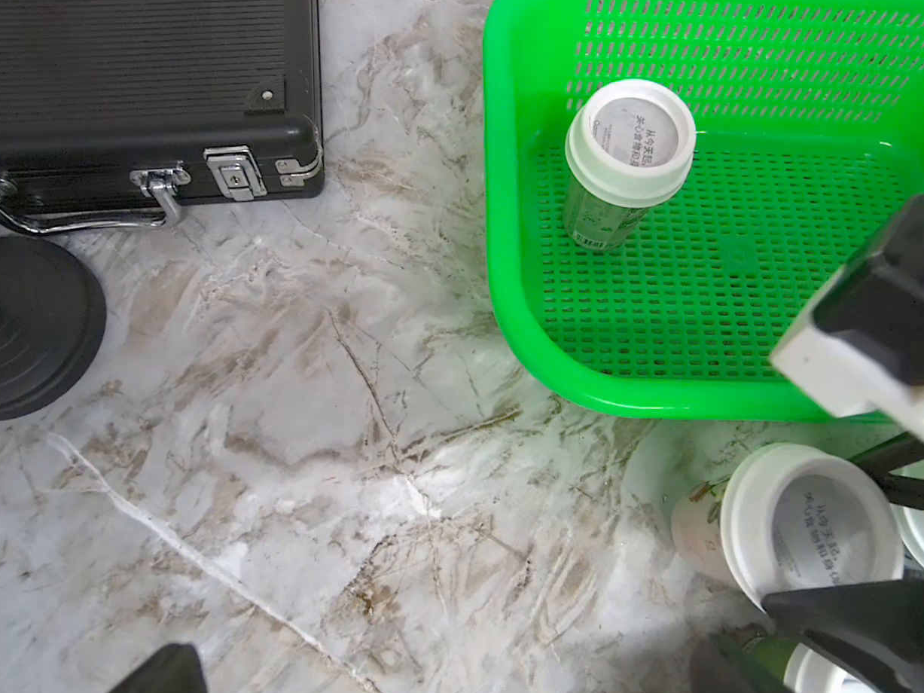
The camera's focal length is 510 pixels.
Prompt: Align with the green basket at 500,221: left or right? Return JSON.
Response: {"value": "right"}

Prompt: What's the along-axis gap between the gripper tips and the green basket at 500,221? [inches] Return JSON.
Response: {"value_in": 7.3}

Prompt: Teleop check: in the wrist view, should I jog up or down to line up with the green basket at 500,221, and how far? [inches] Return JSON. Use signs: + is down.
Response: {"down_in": -1.5}

